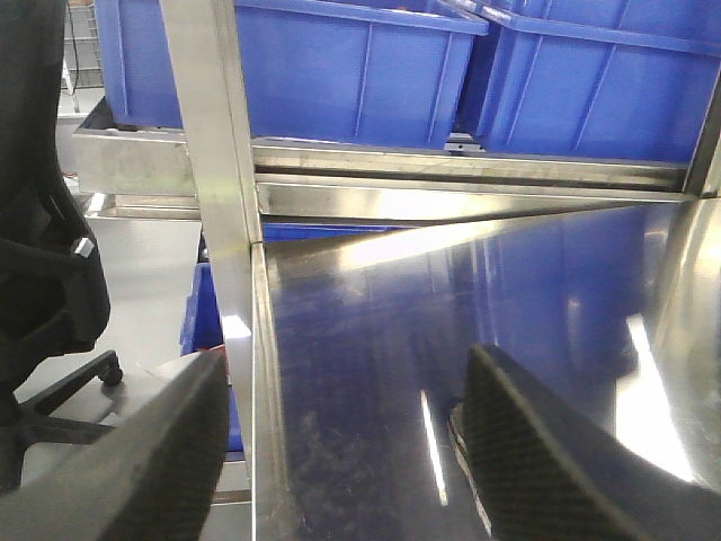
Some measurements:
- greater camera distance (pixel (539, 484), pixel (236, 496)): pixel (236, 496)
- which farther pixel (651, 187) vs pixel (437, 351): pixel (651, 187)
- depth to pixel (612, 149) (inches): 30.4
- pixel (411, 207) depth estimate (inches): 26.1
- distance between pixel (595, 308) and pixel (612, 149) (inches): 13.2
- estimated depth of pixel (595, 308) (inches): 20.7
